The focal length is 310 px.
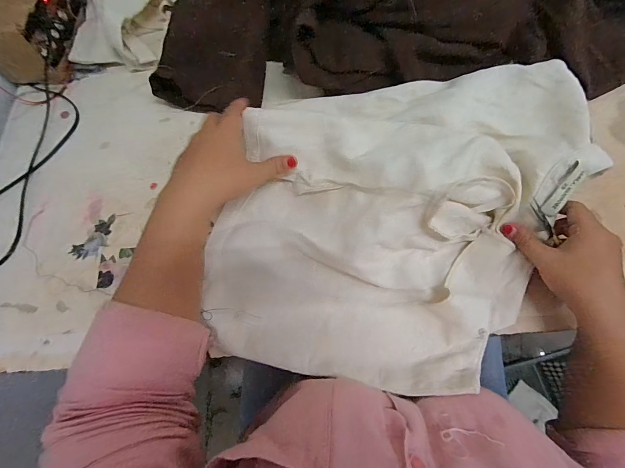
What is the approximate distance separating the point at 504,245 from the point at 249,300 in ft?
0.923

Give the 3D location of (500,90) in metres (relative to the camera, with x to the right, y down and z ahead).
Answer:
(0.215, -0.163, 0.345)

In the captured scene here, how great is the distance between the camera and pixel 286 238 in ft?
1.160

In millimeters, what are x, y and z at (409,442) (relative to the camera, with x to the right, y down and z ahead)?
(70, 151, 217)

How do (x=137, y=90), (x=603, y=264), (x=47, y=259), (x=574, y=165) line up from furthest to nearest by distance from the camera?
(x=137, y=90) > (x=47, y=259) > (x=574, y=165) > (x=603, y=264)

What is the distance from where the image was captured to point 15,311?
0.353 meters

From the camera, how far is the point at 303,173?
36.3 cm

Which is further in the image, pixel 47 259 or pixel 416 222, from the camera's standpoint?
pixel 47 259

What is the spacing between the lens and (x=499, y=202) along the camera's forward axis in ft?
1.044

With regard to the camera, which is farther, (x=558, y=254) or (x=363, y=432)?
(x=558, y=254)

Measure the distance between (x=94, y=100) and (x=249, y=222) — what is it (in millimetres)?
280

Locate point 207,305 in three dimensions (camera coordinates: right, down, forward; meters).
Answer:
(-0.111, 0.076, 0.336)

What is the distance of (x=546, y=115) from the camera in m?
0.333

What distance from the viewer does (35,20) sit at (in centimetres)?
42.4

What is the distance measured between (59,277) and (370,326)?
0.352 metres

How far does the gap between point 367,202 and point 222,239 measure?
16.9 centimetres

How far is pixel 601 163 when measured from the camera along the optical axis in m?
0.311

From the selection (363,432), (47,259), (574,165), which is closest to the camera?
(363,432)

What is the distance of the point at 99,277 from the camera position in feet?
1.199

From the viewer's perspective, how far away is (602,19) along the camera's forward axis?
38.7 centimetres

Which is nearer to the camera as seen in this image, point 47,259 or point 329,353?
point 329,353

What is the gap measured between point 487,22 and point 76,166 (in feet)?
1.734

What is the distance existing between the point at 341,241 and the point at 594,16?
0.444 meters
